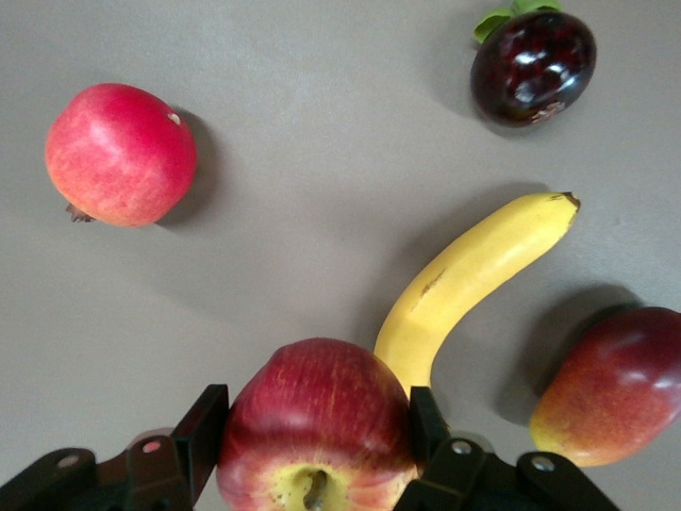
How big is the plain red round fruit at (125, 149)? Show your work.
True span: about 7.4 cm
Opposite edges: (76, 207), (165, 104)
Span in pixels = sqrt((165 - 76)^2 + (207 - 104)^2) = 136 px
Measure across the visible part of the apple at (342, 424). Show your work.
True span: about 6.0 cm
Opposite edges: (227, 424), (409, 424)
Span in pixels = 409 - 227 = 182 px
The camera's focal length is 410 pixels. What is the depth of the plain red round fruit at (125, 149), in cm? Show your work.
Depth = focal length * true span / span in pixels = 410 * 7.4 / 136 = 22.3 cm
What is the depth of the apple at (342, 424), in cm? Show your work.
Depth = focal length * true span / span in pixels = 410 * 6.0 / 182 = 13.5 cm
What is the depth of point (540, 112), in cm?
21.6
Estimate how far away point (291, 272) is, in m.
0.291
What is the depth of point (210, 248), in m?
0.290
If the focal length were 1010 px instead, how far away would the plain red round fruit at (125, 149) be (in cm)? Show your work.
Depth = focal length * true span / span in pixels = 1010 * 7.4 / 136 = 55.0 cm
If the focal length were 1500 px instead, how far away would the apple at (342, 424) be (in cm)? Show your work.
Depth = focal length * true span / span in pixels = 1500 * 6.0 / 182 = 49.5 cm
